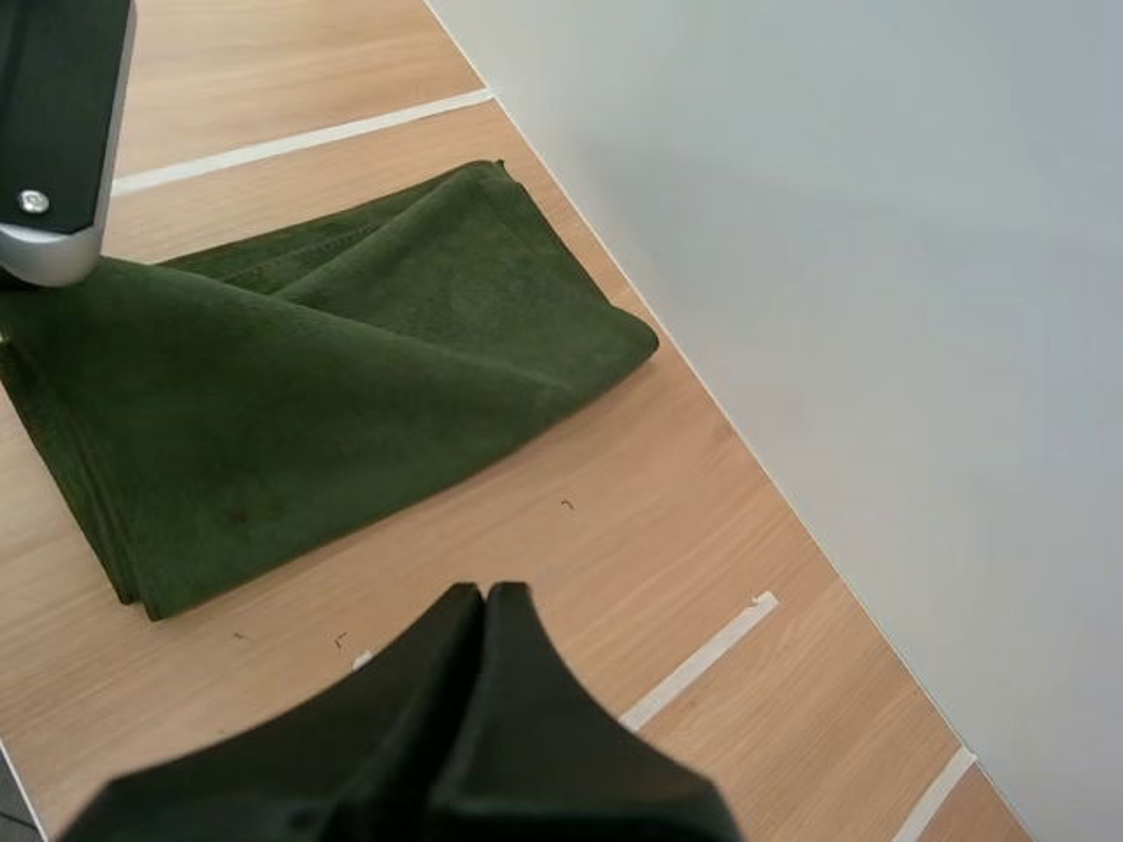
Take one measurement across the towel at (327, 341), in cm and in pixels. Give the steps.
Real span: about 34.6 cm
Edge pixels: (49, 472), (556, 235)
Span in pixels = sqrt((556 - 49)^2 + (472 - 235)^2) = 560 px
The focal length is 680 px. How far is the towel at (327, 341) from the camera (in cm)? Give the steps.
Depth = focal length * real span / span in pixels = 680 * 34.6 / 560 = 42.0 cm
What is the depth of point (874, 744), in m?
0.442
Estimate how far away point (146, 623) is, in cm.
33.6
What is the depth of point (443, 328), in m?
0.442
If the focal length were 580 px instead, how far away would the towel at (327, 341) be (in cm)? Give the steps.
Depth = focal length * real span / span in pixels = 580 * 34.6 / 560 = 35.8 cm
